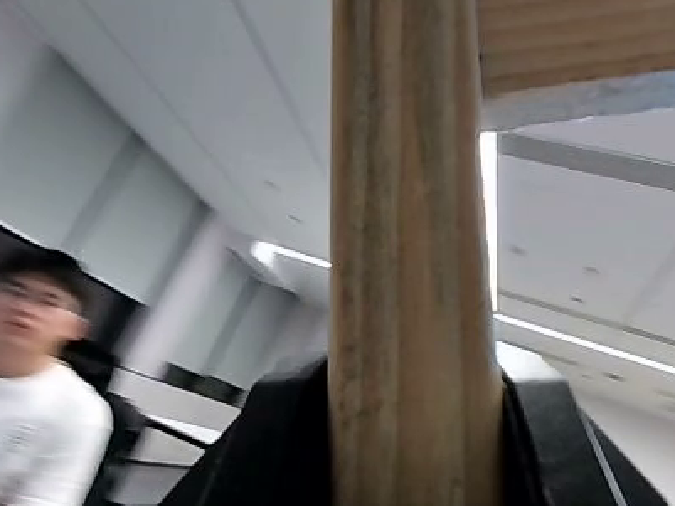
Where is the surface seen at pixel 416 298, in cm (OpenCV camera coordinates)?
(1.1, 0.6, 7.1)

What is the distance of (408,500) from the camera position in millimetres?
63

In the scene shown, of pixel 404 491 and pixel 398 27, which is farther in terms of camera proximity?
pixel 398 27

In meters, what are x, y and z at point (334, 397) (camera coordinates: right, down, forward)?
(-0.001, 0.020, 0.070)

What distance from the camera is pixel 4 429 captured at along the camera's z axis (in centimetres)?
113.1

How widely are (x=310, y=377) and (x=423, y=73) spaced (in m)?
0.05

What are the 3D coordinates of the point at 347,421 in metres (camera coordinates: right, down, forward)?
(0.001, 0.023, 0.068)

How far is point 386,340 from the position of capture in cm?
7.0

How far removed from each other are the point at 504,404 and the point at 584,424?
0.01m

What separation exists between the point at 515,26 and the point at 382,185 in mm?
46

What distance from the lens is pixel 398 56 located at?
0.282 feet

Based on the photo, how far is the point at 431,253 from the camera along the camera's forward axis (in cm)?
7.4

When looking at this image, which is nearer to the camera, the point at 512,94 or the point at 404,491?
the point at 404,491

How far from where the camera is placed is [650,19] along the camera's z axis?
0.10 m

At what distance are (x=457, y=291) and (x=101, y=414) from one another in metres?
1.38

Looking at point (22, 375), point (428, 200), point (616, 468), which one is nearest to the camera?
point (616, 468)

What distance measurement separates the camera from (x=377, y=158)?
0.08m

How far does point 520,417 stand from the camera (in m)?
0.06

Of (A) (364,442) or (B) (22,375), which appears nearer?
(A) (364,442)

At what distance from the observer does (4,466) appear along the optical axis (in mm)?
1116

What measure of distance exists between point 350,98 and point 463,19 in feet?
0.08

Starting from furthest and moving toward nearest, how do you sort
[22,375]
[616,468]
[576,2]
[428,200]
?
1. [22,375]
2. [576,2]
3. [428,200]
4. [616,468]
